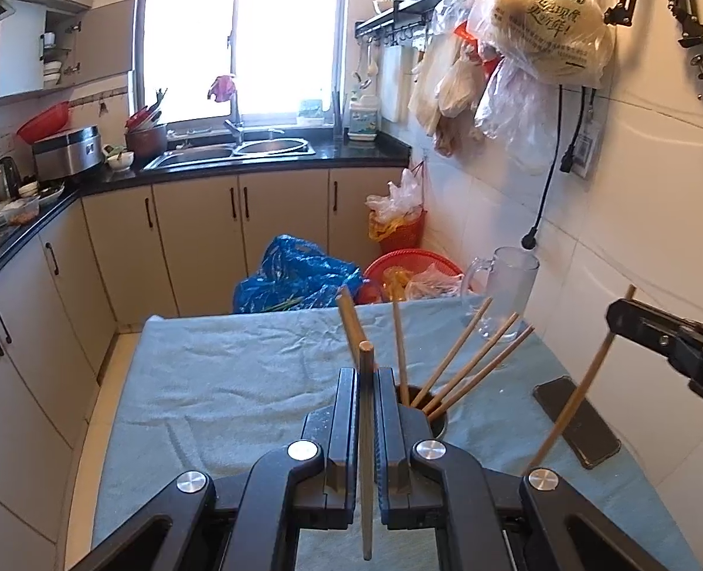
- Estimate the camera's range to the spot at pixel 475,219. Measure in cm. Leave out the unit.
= 101.4
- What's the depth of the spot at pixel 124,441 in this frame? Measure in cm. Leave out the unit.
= 37.3
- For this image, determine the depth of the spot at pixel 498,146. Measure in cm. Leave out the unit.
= 84.9
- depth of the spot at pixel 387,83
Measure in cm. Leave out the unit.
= 149.7
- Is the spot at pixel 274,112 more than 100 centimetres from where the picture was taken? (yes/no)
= Yes
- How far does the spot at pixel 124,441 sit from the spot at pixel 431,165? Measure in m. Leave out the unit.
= 1.242
